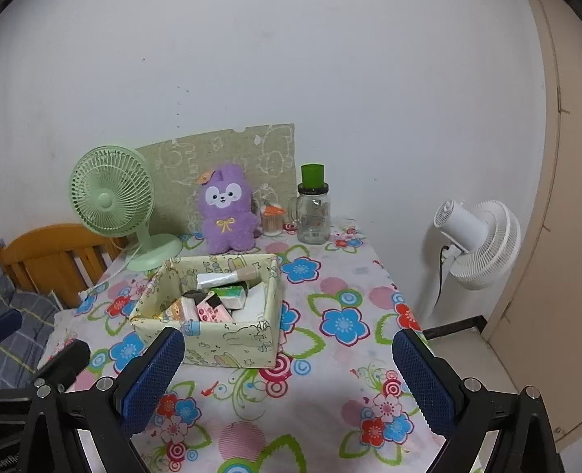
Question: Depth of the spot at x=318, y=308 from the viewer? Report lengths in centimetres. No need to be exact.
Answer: About 42 centimetres from the camera.

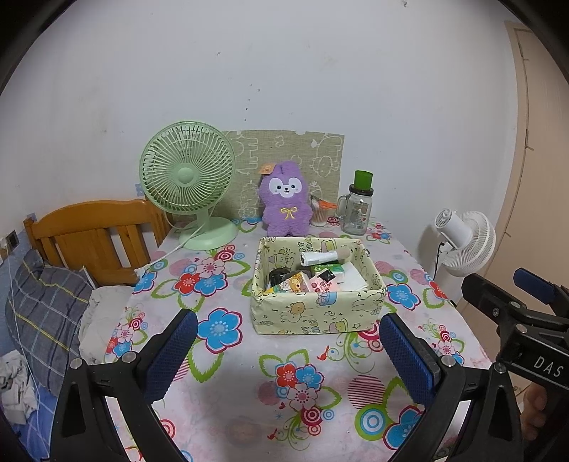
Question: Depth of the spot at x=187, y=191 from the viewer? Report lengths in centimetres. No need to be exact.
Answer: About 42 centimetres from the camera.

